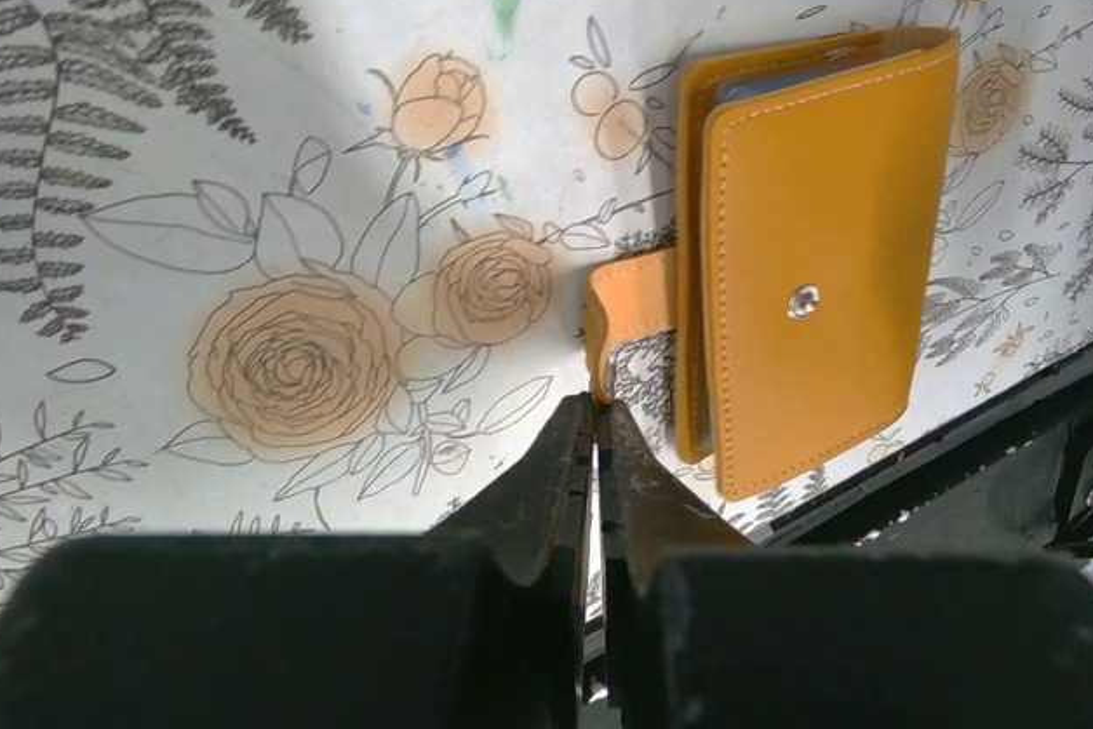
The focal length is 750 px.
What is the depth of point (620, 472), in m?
0.10
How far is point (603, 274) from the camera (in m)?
0.17
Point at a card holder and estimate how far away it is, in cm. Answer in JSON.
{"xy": [782, 289], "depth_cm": 17.0}
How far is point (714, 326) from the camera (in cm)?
16.6
